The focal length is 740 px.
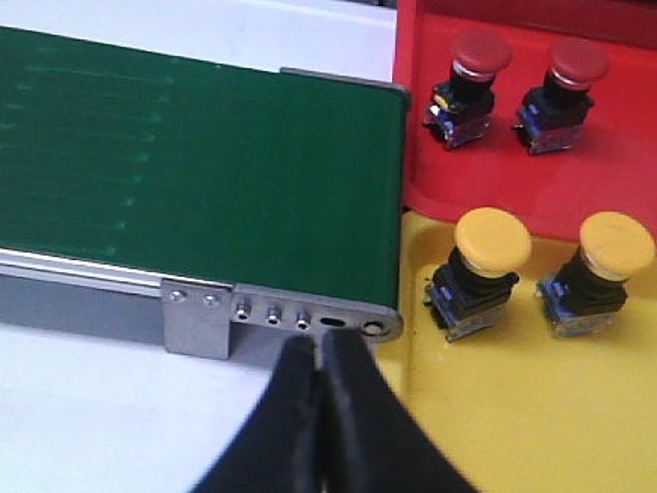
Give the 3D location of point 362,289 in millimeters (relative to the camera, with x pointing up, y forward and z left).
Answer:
(-20, 350, -16)

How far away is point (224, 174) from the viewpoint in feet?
1.244

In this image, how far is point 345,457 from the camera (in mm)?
82

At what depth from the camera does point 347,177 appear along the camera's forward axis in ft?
1.276

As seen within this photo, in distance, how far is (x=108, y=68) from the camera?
1.352ft

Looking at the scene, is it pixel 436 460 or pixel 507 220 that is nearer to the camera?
pixel 436 460

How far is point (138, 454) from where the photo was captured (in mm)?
366

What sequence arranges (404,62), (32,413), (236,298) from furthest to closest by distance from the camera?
(404,62) → (32,413) → (236,298)

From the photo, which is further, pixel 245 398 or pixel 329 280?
pixel 245 398

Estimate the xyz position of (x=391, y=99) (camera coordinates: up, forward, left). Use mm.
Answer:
(85, 425, -36)

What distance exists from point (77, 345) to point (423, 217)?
0.200m

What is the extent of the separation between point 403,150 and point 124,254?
15.9cm

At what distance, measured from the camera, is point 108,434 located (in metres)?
0.369

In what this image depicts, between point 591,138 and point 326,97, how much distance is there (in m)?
0.211

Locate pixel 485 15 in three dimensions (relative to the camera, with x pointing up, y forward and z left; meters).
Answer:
(0.184, 0.586, -0.125)

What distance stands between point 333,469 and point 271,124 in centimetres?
32.6

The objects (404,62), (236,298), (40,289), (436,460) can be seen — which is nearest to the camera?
(436,460)

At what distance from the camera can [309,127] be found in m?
0.406

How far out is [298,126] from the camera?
406mm

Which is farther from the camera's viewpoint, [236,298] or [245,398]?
[245,398]

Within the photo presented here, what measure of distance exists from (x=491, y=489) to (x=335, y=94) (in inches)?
8.75

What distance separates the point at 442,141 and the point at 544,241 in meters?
0.109

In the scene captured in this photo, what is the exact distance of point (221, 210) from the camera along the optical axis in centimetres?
36.6
